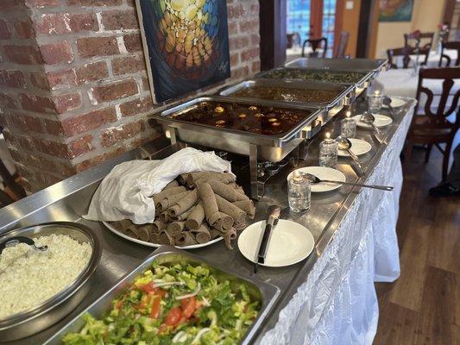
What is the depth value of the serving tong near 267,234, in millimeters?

Around 1156mm

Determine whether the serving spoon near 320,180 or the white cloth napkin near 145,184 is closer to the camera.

The white cloth napkin

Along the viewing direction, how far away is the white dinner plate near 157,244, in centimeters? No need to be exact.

Around 117cm

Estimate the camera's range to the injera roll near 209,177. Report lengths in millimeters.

Around 1274mm

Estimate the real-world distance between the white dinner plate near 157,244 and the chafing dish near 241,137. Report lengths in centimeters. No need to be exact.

Around 38cm

